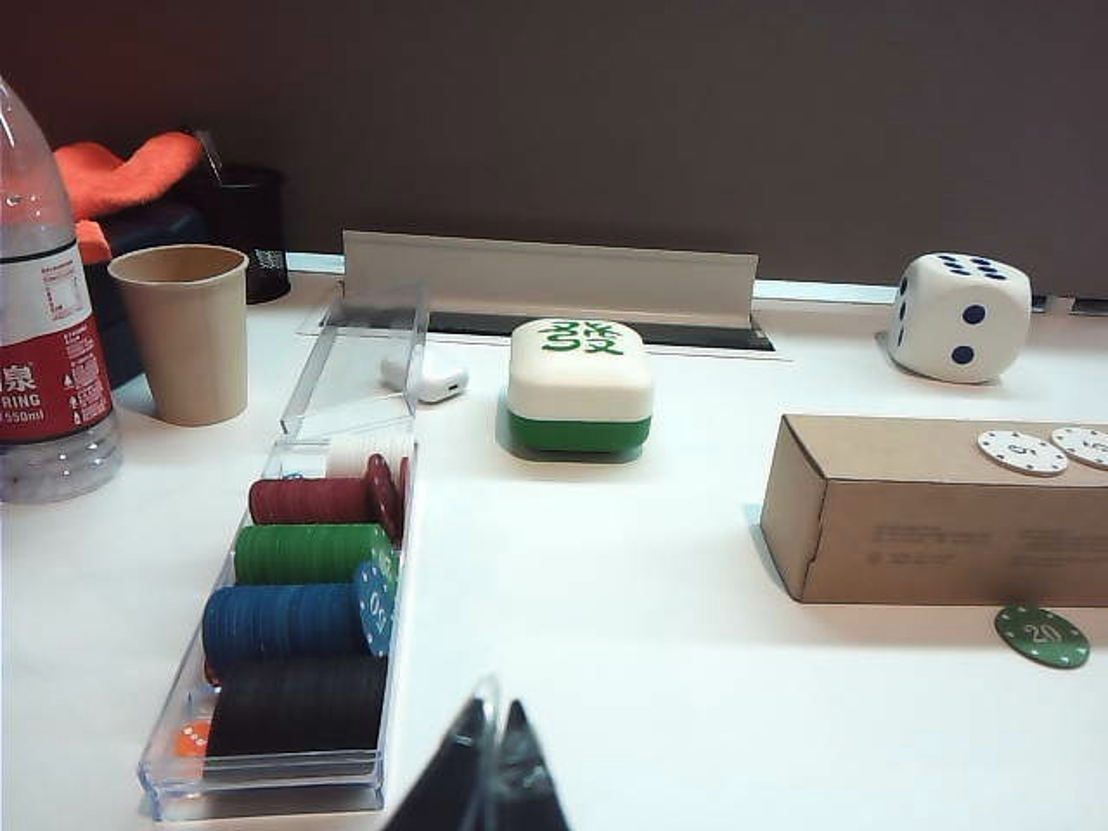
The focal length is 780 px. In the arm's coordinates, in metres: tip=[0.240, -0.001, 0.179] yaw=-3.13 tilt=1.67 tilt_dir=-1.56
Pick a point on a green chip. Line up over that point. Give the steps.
Green chip: at (1039, 636)
Spot straight below the gripper: below the image
Offset right in the image ~ 0.224 m
Offset up in the image ~ 0.217 m
Image right, in the arm's axes = (cos(yaw), sin(yaw)) = (cos(-3.13), sin(-3.13)) = (-1.000, -0.012)
Image up, in the arm's axes = (-sin(yaw), cos(yaw)) = (0.012, -1.000)
Move = offset right * image right + offset up * image up = 0.224 * (-1.000, -0.012) + 0.217 * (0.012, -1.000) = (-0.221, -0.220) m
Goal = tip + move = (0.240, -0.001) + (-0.221, -0.220) = (0.019, -0.221) m
Distance to move = sqrt((-0.221)**2 + (-0.220)**2) = 0.312 m
Lined up before moving (within 0.02 m)? 0.312 >= 0.02, so no
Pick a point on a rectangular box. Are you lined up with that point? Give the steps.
Rectangular box: at (944, 506)
Spot straight below the gripper: below the image
Offset right in the image ~ 0.175 m
Offset up in the image ~ 0.233 m
Image right, in the arm's axes = (cos(yaw), sin(yaw)) = (cos(-3.13), sin(-3.13)) = (-1.000, -0.012)
Image up, in the arm's axes = (-sin(yaw), cos(yaw)) = (0.012, -1.000)
Move = offset right * image right + offset up * image up = 0.175 * (-1.000, -0.012) + 0.233 * (0.012, -1.000) = (-0.172, -0.235) m
Goal = tip + move = (0.240, -0.001) + (-0.172, -0.235) = (0.068, -0.236) m
Distance to move = sqrt((-0.172)**2 + (-0.235)**2) = 0.291 m
Lined up (within 0.02 m)? 0.291 >= 0.02, so no
